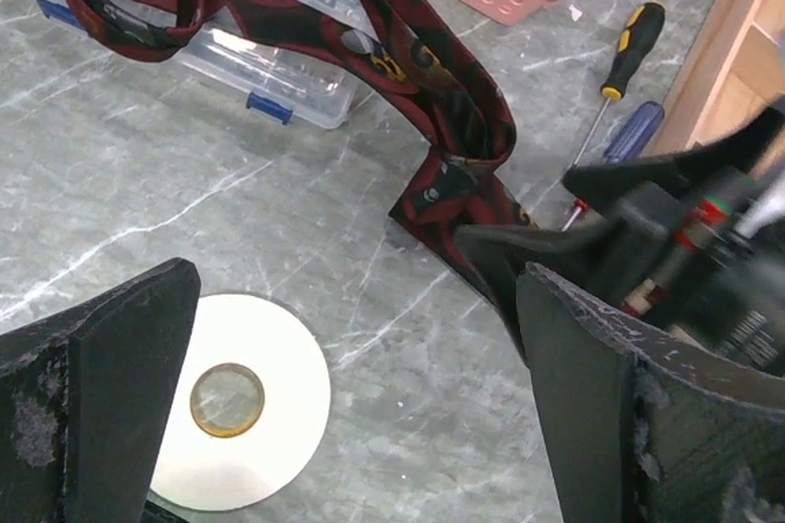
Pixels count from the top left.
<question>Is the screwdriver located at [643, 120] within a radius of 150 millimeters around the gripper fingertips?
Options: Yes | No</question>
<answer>No</answer>
